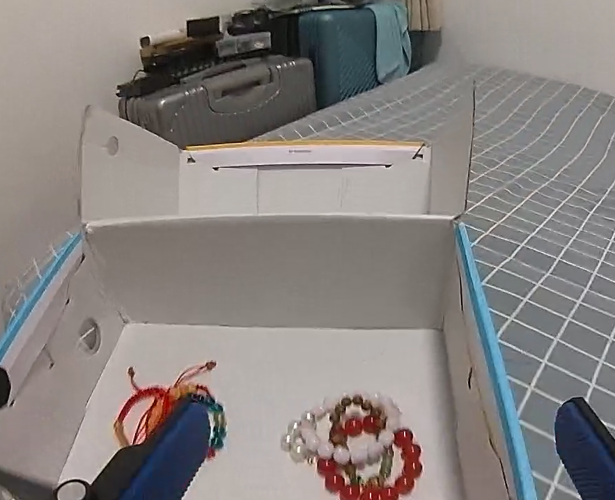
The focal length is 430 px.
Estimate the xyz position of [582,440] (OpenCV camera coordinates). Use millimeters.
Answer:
(64, 45, 79)

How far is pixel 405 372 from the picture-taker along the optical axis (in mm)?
344

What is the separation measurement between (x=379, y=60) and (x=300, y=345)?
1007mm

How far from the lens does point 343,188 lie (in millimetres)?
555

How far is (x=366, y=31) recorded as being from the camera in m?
1.068

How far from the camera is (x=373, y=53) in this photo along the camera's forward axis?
111.6 cm

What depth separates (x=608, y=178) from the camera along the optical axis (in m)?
0.656

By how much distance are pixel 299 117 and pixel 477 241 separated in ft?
2.192

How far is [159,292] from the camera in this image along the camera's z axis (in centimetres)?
39.6

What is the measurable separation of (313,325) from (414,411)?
12.7 centimetres

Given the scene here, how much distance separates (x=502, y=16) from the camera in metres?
1.059

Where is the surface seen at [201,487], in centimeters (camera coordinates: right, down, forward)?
(-8.5, 16.9, 27.4)

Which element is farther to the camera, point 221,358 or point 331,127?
point 331,127

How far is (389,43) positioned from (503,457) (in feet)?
3.935

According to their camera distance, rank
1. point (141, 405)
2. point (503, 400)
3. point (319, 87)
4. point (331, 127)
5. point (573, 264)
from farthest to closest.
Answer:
1. point (319, 87)
2. point (331, 127)
3. point (573, 264)
4. point (141, 405)
5. point (503, 400)

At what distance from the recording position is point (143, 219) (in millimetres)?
356

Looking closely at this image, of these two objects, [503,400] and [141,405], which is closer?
[503,400]

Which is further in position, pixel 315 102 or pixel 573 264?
pixel 315 102

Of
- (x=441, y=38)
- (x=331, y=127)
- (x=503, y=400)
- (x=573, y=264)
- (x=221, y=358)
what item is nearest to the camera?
(x=503, y=400)

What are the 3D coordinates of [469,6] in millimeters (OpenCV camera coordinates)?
(465, -777, 1118)

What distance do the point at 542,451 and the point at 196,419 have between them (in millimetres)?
275

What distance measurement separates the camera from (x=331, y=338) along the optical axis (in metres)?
0.386

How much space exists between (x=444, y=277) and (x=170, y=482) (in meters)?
0.300
